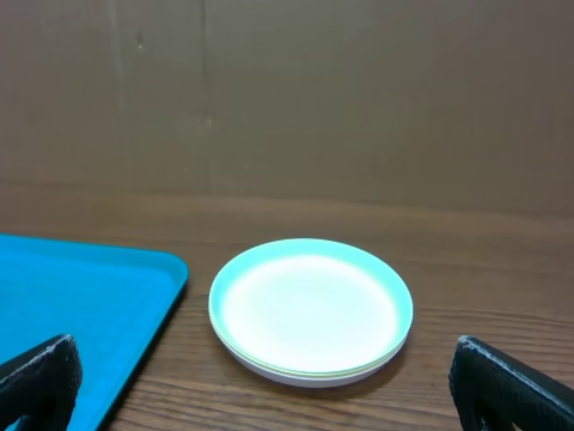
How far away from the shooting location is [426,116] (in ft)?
1.876

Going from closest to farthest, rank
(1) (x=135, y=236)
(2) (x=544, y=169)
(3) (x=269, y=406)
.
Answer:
(3) (x=269, y=406)
(1) (x=135, y=236)
(2) (x=544, y=169)

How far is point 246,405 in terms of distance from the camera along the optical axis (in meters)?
0.288

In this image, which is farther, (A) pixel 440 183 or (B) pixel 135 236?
(A) pixel 440 183

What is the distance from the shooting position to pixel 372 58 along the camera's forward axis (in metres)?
0.546

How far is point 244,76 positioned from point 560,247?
48.6 cm

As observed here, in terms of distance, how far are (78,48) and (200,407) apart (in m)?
0.553

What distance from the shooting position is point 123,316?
361 mm

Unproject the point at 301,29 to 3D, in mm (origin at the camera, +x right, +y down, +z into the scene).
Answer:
(20, -258, 538)

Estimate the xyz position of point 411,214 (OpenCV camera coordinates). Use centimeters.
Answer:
(18.7, -0.1, 59.7)

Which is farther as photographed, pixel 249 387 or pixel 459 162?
pixel 459 162

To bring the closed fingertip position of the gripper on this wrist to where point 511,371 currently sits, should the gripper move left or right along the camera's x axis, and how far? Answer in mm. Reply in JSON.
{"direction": "right", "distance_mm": 49}

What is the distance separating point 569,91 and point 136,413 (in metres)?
0.639

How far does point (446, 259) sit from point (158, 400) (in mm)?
364

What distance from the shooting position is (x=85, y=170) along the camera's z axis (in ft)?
2.135

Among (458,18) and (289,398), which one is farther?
(458,18)

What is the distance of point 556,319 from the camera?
394 millimetres

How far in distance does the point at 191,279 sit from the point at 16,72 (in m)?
0.477

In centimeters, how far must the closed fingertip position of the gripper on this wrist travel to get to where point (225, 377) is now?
23.9

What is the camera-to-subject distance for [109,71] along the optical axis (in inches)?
22.86

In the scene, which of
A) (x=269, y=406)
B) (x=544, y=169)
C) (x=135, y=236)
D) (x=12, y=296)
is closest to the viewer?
(x=269, y=406)

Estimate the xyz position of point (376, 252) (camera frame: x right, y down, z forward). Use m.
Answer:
(0.111, 0.046, 0.495)

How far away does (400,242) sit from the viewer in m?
0.519

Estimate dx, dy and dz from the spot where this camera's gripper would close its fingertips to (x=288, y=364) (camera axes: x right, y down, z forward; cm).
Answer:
(0.7, 8.7, 22.4)

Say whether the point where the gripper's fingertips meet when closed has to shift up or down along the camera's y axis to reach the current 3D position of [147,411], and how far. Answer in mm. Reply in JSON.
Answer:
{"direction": "down", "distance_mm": 110}

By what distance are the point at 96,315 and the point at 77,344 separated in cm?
3.8

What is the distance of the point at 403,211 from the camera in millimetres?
605
